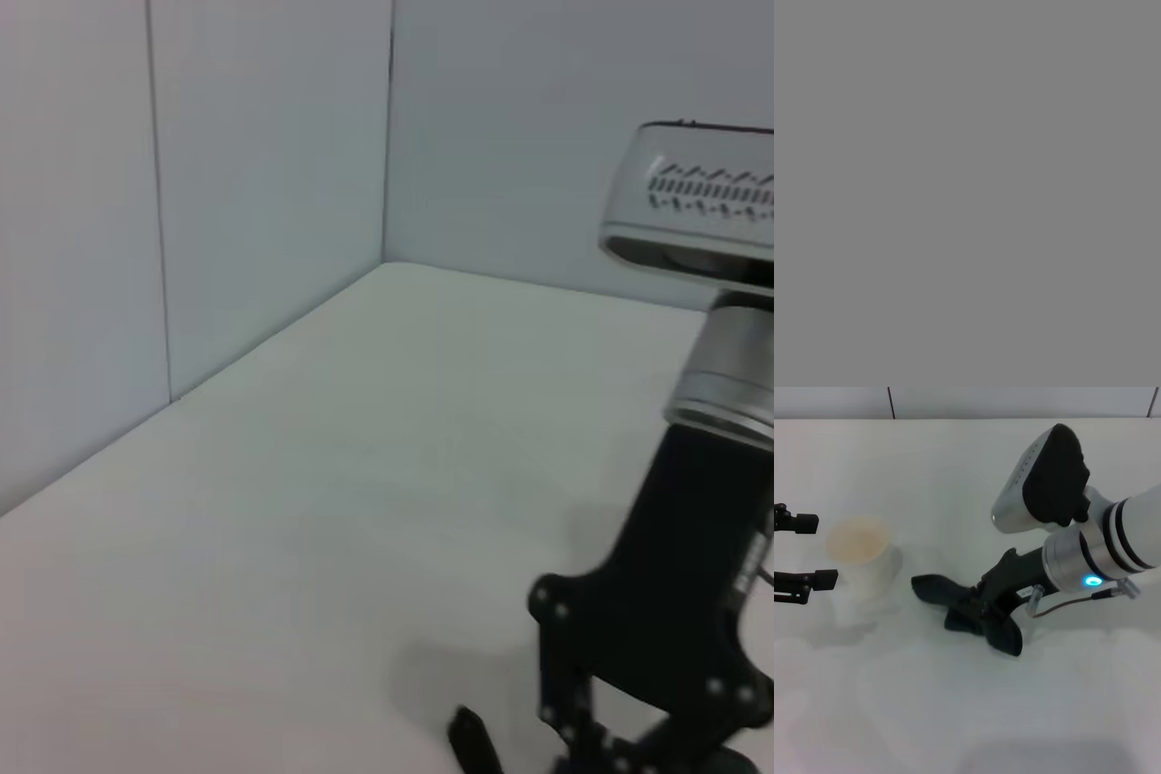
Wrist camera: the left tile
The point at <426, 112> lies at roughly 961 millimeters from the camera.
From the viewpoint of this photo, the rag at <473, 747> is 431 millimeters away.
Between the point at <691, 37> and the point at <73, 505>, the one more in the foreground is the point at <73, 505>.
